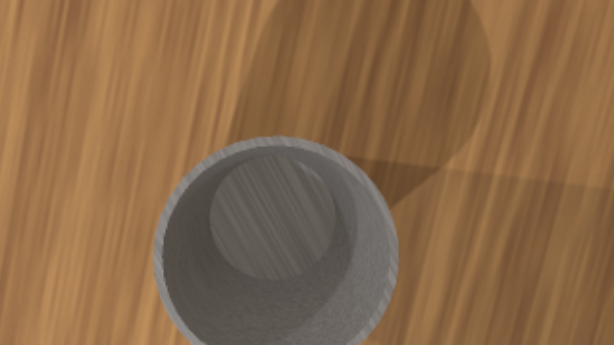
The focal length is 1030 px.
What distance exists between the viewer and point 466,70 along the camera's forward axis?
41.9 centimetres

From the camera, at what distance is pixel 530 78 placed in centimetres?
42.0

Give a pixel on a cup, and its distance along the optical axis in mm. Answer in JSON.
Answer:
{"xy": [276, 257], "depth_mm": 421}

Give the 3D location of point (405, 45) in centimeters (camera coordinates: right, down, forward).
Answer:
(3.9, -5.0, 41.6)

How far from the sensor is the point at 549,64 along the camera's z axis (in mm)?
420

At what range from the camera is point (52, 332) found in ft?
1.39

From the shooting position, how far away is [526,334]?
0.43 meters

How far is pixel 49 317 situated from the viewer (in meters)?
0.42

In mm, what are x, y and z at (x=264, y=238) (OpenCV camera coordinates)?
(-17, 27, 419)

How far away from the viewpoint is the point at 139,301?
1.392 ft

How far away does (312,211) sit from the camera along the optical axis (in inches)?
16.49
